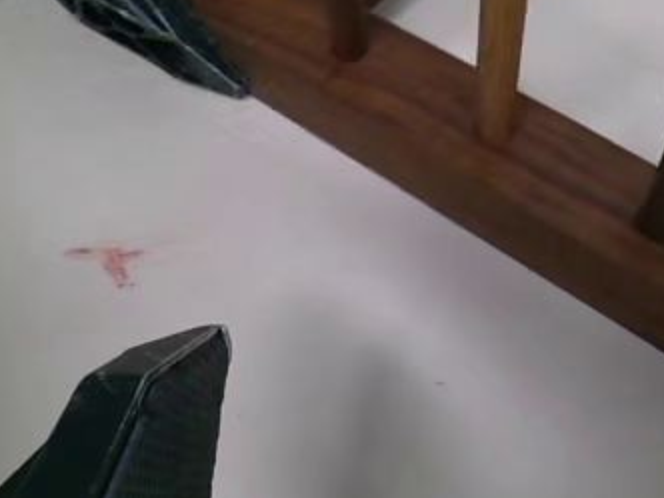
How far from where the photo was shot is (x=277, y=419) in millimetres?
150

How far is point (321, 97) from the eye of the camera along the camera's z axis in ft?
0.594

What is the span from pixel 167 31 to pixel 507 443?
0.122 metres

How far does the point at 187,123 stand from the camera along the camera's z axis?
19.7cm

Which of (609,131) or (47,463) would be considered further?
(609,131)

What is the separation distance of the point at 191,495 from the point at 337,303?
84 millimetres

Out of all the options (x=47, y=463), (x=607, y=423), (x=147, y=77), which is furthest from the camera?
(x=147, y=77)

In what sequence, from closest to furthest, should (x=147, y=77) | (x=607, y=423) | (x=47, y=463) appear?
(x=47, y=463), (x=607, y=423), (x=147, y=77)

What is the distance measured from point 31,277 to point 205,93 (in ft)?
0.203

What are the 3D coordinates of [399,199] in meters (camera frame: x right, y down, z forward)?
(0.015, -0.011, 0.178)

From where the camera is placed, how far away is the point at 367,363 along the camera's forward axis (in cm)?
15.6

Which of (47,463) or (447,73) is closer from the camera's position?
(47,463)

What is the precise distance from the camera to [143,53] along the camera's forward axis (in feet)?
0.676

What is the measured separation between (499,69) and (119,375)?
9.7 centimetres

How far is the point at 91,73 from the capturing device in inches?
8.20

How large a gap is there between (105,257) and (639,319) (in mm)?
113

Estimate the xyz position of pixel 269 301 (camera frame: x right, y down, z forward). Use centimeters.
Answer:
(-1.3, 1.1, 16.6)

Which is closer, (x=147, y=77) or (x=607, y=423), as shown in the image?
(x=607, y=423)

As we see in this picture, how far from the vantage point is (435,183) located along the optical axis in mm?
170

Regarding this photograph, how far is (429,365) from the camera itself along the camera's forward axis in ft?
0.506

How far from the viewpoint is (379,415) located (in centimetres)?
14.9

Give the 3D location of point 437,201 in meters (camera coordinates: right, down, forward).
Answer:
(0.023, -0.010, 0.173)
